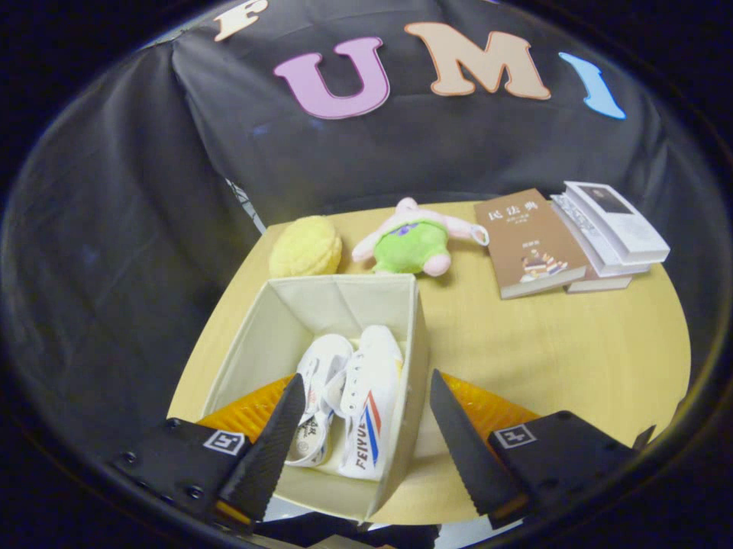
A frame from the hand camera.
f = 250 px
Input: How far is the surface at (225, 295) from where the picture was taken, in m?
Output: Approximately 0.626 metres
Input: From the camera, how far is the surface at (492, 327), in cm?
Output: Approximately 36.0 centimetres
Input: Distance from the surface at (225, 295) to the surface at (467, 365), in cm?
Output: Approximately 63.0 centimetres
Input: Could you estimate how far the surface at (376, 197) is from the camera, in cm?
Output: Approximately 77.1 centimetres
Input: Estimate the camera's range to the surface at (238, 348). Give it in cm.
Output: Approximately 25.6 centimetres
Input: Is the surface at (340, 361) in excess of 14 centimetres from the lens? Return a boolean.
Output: True
